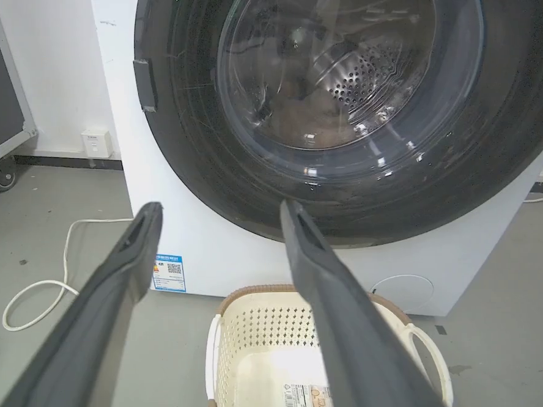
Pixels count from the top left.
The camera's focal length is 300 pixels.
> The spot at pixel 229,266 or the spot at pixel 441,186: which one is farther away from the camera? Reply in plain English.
Between the spot at pixel 441,186 and the spot at pixel 229,266, the one that lies farther from the camera is the spot at pixel 229,266.
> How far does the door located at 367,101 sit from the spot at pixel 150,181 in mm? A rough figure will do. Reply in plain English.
The actual distance between the spot at pixel 150,181 and the door located at 367,101 is close to 345 mm.
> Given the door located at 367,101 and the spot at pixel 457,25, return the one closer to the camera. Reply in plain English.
Comparing the door located at 367,101 and the spot at pixel 457,25, the smaller distance from the camera belongs to the spot at pixel 457,25.
